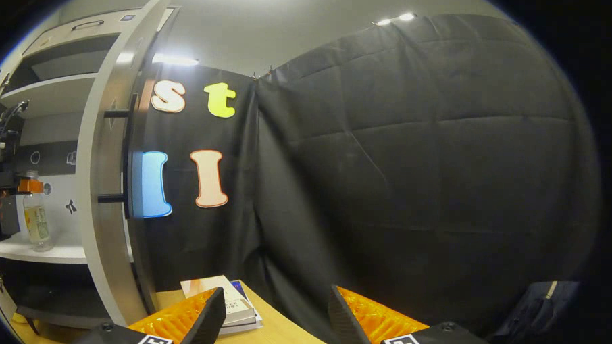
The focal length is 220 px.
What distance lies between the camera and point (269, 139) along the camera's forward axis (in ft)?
3.614

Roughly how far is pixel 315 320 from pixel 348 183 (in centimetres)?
71.8

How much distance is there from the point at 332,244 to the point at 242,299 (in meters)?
0.419

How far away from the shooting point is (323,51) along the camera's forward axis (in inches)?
36.83

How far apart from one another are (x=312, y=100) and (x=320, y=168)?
0.362 metres

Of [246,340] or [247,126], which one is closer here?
[246,340]

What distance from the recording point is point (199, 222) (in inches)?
33.83

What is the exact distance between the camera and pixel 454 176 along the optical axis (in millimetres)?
527

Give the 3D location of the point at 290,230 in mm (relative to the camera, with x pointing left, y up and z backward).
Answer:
(68, -294, -929)

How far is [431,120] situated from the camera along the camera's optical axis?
583 mm

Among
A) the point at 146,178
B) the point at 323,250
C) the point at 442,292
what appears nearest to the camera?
the point at 442,292

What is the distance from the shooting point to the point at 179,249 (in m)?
0.749

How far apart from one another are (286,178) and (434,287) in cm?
80.3

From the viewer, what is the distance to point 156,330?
5.6 cm

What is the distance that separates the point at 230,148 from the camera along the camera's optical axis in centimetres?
108.0

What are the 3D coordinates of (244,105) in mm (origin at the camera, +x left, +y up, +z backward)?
(356, 463, -1208)

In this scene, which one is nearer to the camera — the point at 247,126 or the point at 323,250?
the point at 323,250

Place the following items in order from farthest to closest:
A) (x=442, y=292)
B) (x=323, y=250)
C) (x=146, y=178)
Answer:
(x=323, y=250), (x=146, y=178), (x=442, y=292)

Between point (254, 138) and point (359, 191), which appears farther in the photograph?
point (254, 138)

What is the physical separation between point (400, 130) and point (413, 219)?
1.055ft

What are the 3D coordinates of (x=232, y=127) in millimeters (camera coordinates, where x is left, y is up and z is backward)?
(396, 288, -1114)

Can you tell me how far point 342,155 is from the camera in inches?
31.52

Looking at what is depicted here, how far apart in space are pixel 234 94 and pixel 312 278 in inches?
47.07
